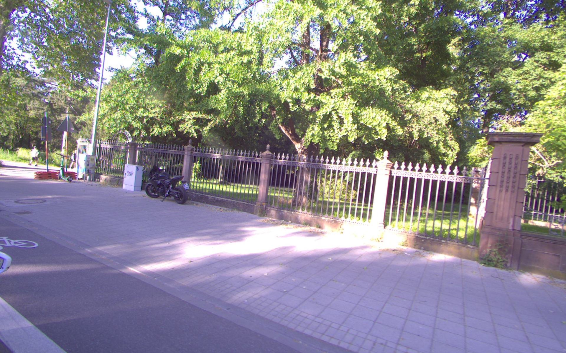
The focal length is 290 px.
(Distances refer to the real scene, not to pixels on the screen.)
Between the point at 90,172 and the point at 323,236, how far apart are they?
41.6ft

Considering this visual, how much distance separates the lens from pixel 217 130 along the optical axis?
88.8 ft

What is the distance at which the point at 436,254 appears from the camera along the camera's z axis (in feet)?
21.7

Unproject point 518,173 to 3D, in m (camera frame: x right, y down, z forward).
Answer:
(4.80, -0.22, 5.96)

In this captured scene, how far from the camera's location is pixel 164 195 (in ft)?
33.7

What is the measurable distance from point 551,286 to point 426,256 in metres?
2.06

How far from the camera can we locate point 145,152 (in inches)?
501

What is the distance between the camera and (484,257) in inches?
243

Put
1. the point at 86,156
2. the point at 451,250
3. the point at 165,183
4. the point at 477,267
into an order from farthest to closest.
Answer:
the point at 86,156
the point at 165,183
the point at 451,250
the point at 477,267

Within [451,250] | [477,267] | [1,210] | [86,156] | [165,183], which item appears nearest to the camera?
[477,267]

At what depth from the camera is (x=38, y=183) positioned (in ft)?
40.3

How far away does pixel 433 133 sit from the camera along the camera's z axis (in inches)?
337

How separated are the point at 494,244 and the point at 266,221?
217 inches

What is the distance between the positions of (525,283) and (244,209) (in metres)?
7.26

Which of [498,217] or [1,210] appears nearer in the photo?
[498,217]

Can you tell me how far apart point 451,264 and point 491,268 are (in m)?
0.82

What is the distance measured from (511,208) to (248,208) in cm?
689

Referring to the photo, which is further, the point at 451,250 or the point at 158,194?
the point at 158,194

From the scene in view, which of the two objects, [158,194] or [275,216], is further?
[158,194]

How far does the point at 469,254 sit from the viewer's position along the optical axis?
644 cm

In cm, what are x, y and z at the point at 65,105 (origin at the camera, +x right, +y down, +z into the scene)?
(-4606, -1604, 6107)

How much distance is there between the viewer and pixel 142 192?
12092 millimetres

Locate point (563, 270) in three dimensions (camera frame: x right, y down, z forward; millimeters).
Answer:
(5385, 1600, 5617)
